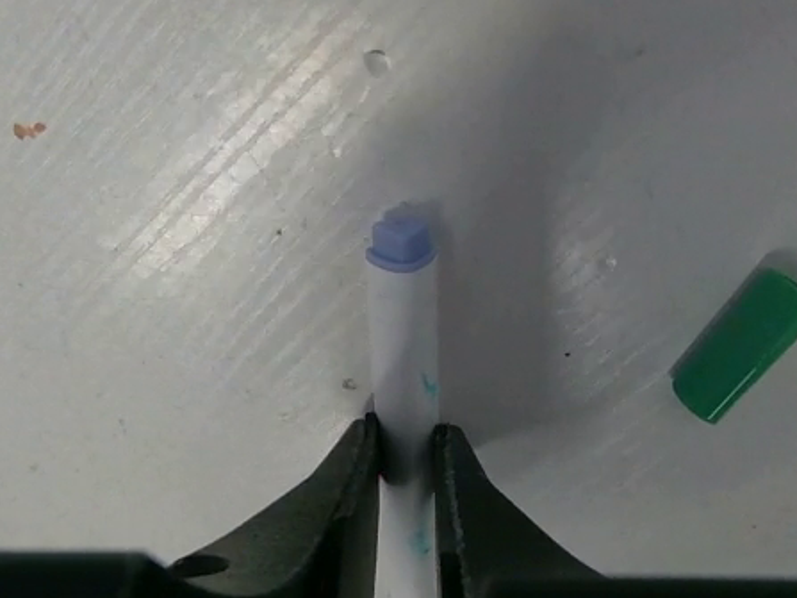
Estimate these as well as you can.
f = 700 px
Q: Making a two-panel strip of the thin white pen at <403, 341> and the dark green cap at <746, 345> arranged as they are in the photo, which panel goes on the right, the thin white pen at <403, 341> or the dark green cap at <746, 345>?
a. the dark green cap
b. the thin white pen
A: a
Q: Seen from the camera, does reaching the thin white pen at <403, 341> from its left put the hand between the dark green cap at <746, 345> and the thin white pen at <403, 341>?
a. yes
b. no
A: b
